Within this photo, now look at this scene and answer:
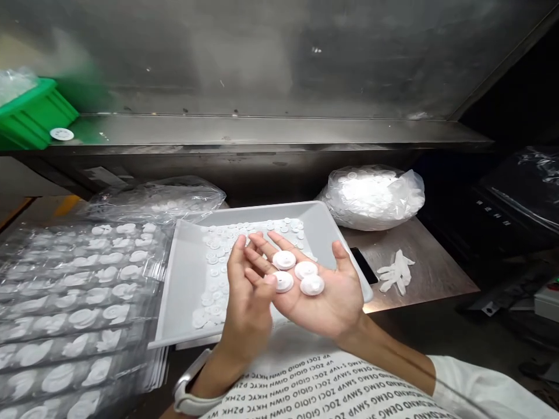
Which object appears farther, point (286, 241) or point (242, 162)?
point (242, 162)

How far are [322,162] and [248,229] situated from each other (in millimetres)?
407

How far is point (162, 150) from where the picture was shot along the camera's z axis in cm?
37.4

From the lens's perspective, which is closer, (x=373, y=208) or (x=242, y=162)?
(x=373, y=208)

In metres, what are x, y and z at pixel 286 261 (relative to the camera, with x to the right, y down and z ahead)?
(0.008, 0.078, 0.212)

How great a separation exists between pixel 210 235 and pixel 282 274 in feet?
1.513

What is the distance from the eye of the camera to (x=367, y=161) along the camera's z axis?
665 mm

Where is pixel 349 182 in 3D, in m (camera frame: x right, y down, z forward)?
(0.206, -0.104, 0.532)

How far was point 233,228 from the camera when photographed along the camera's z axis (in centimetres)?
65.4

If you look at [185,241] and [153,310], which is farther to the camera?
[185,241]

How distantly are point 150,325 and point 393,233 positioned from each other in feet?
2.544

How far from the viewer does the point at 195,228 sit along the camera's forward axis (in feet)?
2.000

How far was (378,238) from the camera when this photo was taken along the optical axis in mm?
664

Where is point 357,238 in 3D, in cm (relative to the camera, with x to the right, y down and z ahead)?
(28.7, 13.8, 66.2)

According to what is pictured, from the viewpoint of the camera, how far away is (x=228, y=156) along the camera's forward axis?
56.0cm

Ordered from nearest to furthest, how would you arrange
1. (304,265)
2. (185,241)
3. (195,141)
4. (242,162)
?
1. (304,265)
2. (195,141)
3. (185,241)
4. (242,162)

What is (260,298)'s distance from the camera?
167 millimetres

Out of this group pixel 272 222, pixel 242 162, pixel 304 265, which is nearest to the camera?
pixel 304 265

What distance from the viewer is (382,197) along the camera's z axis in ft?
1.582

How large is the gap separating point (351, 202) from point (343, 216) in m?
0.174

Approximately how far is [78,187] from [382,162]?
3.313ft

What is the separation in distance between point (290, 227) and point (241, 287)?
0.478 meters

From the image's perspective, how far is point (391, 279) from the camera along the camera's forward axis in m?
0.554
